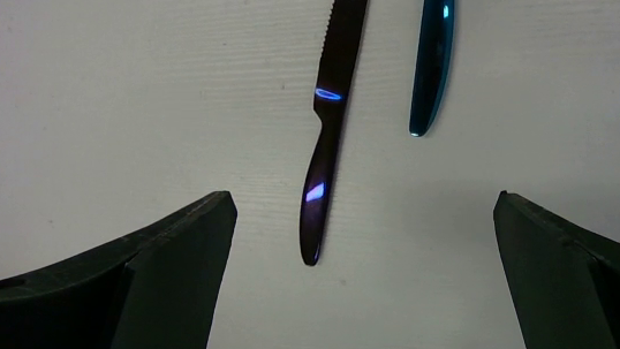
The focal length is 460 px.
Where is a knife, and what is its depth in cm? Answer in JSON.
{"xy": [343, 36], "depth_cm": 24.9}
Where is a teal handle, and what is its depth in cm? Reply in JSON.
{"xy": [438, 14], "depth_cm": 23.4}
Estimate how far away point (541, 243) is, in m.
0.107
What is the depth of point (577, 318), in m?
0.088
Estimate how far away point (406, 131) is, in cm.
25.6
